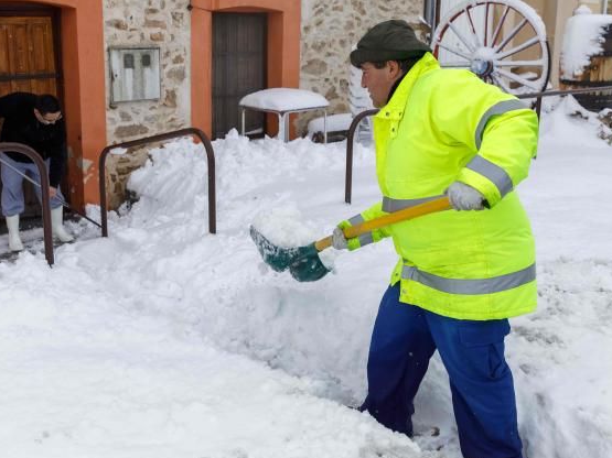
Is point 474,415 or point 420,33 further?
point 420,33

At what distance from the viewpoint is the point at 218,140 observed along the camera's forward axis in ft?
24.6

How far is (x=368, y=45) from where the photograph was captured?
109 inches

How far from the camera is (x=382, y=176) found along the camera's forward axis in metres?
2.96

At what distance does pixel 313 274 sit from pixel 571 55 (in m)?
6.25

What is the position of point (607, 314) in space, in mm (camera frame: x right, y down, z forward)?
(1452, 410, 3705)

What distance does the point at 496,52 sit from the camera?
8.64 m

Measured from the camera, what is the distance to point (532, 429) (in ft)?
10.1

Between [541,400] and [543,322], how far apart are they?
1.90 feet

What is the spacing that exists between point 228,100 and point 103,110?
1.63m

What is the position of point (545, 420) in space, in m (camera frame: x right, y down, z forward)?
(0.95, 0.76, 3.06)

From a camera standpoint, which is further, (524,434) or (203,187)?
(203,187)

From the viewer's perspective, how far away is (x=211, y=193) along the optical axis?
5071mm

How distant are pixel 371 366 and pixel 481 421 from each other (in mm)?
526

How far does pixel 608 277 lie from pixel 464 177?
2192 mm

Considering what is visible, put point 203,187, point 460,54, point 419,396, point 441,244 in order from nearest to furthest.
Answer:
point 441,244 < point 419,396 < point 203,187 < point 460,54

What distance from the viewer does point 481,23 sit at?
9.20 meters

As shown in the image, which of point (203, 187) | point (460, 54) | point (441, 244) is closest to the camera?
point (441, 244)

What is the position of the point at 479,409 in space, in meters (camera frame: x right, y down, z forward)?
(0.63, 0.65, 2.81)

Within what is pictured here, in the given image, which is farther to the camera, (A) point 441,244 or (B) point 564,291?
(B) point 564,291

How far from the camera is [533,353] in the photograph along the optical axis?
10.9 feet

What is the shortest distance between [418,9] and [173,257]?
524 centimetres

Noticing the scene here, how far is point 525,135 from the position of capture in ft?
7.88
